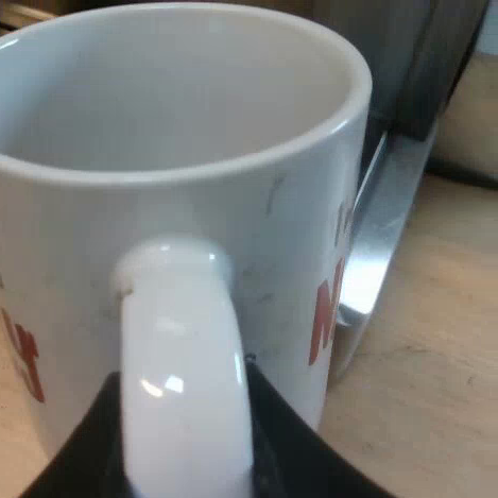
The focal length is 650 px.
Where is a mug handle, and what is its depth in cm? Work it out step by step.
Pixel: (187, 435)
Edge pixels: (121, 378), (244, 371)
Apparent size = √((244 − 121)² + (378 − 371)²) = 123 px
True size ≈ 1.6 cm
Distance = focal length × true size / apparent size = 650 × 1.6 / 123 = 8.5 cm
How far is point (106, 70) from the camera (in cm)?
15.7
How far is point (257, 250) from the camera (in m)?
0.11
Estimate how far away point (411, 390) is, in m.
0.31
